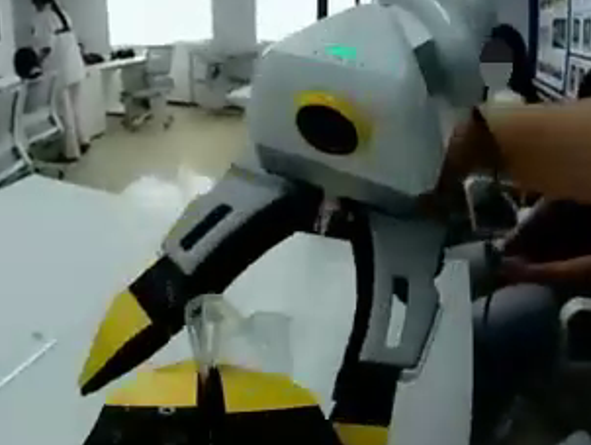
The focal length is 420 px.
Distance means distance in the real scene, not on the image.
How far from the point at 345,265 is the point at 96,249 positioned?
0.48 meters

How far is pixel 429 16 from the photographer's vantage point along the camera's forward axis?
0.13 meters

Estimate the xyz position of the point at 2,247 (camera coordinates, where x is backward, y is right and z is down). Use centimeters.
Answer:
(-71.0, -60.2, 7.2)

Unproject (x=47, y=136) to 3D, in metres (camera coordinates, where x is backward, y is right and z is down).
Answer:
(-2.690, -1.865, -0.629)

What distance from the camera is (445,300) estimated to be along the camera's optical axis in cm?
67.9

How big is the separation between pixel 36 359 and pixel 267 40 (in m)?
4.75

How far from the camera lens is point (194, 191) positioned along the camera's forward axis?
297.4 centimetres

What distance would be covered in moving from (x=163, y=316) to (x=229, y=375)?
2.37 inches

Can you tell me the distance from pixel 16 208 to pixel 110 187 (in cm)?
220.9

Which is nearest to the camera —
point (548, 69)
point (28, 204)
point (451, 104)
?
point (451, 104)

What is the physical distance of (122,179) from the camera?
3.11m

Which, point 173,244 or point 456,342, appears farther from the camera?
point 456,342

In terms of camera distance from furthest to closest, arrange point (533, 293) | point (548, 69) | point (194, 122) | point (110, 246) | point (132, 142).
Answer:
point (194, 122), point (132, 142), point (548, 69), point (533, 293), point (110, 246)

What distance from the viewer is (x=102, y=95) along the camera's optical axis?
408.4 centimetres

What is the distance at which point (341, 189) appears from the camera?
0.16m

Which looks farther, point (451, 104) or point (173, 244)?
point (173, 244)

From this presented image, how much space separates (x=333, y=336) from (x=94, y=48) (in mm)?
5873

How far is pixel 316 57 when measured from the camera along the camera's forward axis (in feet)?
0.39

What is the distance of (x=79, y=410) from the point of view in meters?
0.42

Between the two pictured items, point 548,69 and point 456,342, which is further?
point 548,69

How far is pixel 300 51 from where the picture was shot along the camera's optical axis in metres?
0.12

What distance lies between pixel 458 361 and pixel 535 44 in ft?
14.22

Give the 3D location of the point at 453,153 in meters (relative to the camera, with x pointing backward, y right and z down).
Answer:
(-0.212, 0.087, -0.034)
